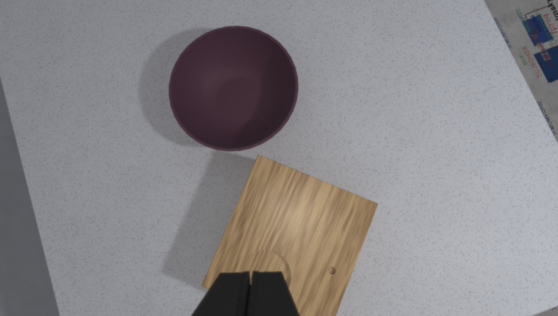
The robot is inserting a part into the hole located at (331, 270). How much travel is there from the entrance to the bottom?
0.3 cm.

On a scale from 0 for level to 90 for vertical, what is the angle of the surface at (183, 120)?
69°.

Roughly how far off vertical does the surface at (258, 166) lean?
90°.

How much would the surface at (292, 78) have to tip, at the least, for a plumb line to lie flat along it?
23°.

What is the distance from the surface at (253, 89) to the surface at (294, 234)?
18.0 cm.

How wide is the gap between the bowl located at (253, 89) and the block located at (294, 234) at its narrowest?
1.0 cm.

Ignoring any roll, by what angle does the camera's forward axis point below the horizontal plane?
81°.

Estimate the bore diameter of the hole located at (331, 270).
0.7 cm.

